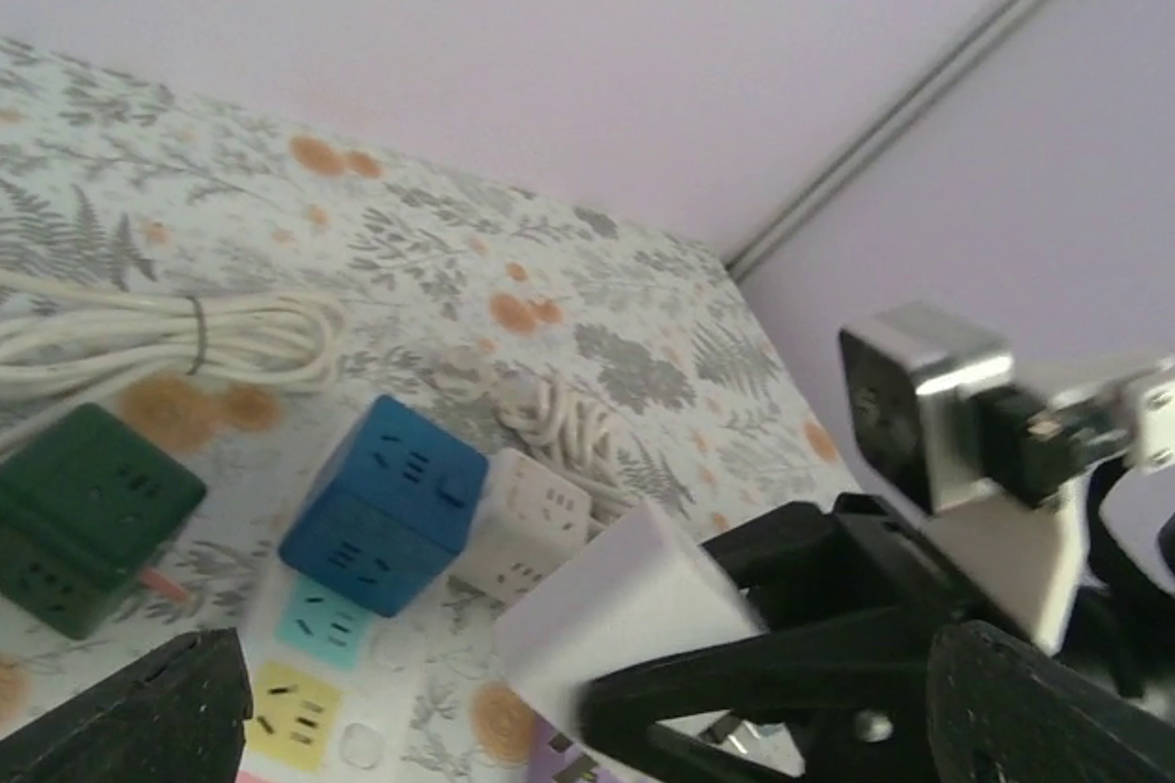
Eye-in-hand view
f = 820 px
Q: To separate the green cube at 81,506 from the blue cube at 380,534 by inserting the gripper between them, on which side of the green cube at 81,506 does it enter in the image, left or right?
A) right
B) left
A: A) right
Q: If a tracker's offset is estimated x minus true x (rightward positive), and it put the estimate on the green cube at 81,506 when the truth was the blue cube at 380,534, is the offset negative or positive?
A) negative
B) positive
A: A) negative
